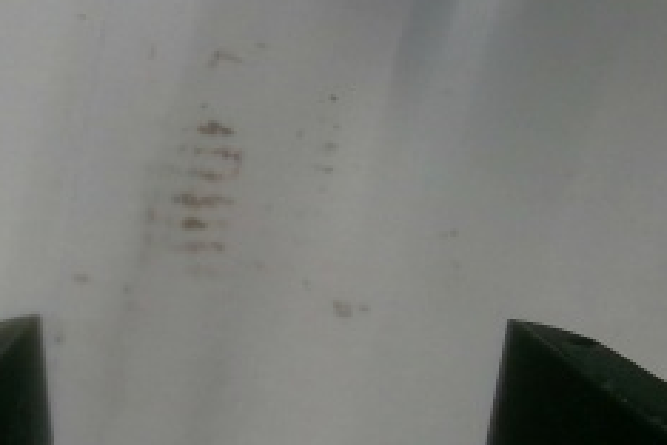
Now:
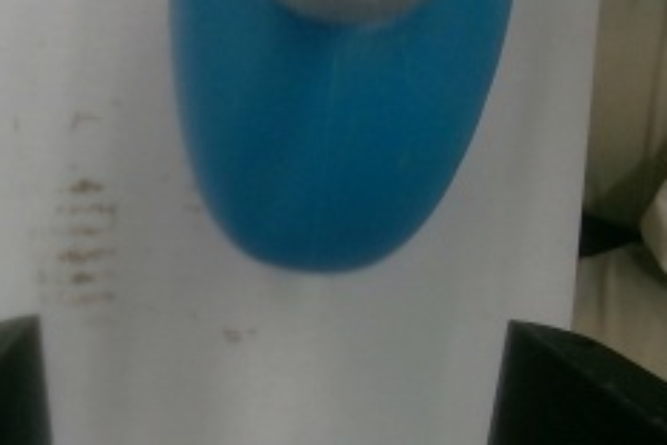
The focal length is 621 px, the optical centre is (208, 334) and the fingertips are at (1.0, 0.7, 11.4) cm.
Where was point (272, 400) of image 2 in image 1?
[373, 384]
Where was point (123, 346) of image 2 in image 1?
[224, 303]
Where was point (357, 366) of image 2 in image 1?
[471, 359]
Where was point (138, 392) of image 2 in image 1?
[231, 354]
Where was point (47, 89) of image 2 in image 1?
[191, 20]
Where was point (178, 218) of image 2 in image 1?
[306, 177]
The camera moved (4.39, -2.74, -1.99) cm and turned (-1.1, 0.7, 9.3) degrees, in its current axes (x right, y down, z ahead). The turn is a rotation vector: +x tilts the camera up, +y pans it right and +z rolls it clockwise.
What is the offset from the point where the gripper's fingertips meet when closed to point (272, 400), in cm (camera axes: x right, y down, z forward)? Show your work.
Match in image 1: (373, 384)
Lens distortion: small
Corrected for the turn = (373, 384) rotated by (1.1, -0.7, -9.3) degrees = (370, 345)
Disparity in x = 370 - 272 = 98 px
Pixels from centre = 370 - 208 = 162 px
Depth = (focal length * move right - pixels from centre * move ahead) / disparity = (621 * 4.39 - 162 * (-1.99)) / 98 = (2726.19 - (-322.38)) / 98 = 3048.57 / 98 = 31.1 cm
Right of the camera = (x - centre x) * depth / focal length = (272 - 208) * 31.1 / 621 = 3.2 cm
Down from the camera = (y - centre y) * depth / focal length = (400 - 334) * 31.1 / 621 = 3.3 cm
Offset = (right, down, depth) - fingertips = (3.2, 3.3, 31.1) - (1.0, 0.7, 11.4) = (2.2, 2.6, 19.7) cm
If I closed now, would that point be between the fingertips? no
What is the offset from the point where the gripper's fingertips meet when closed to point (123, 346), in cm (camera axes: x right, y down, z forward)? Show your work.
Match in image 1: (224, 303)
Lens distortion: small
Corrected for the turn = (224, 303) rotated by (1.1, -0.7, -9.3) degrees = (210, 290)
Disparity in x = 210 - 123 = 87 px
Pixels from centre = 210 - 208 = 2 px
Depth = (focal length * move right - pixels from centre * move ahead) / disparity = (621 * 4.39 - 2 * (-1.99)) / 87 = (2726.19 - (-3.98)) / 87 = 2730.17 / 87 = 31.4 cm
Right of the camera = (x - centre x) * depth / focal length = (123 - 208) * 31.4 / 621 = -4.3 cm
Down from the camera = (y - centre y) * depth / focal length = (346 - 334) * 31.4 / 621 = 0.6 cm
Offset = (right, down, depth) - fingertips = (-4.3, 0.6, 31.4) - (1.0, 0.7, 11.4) = (-5.3, -0.1, 20.0) cm
If I closed now, would that point be between the fingertips? no
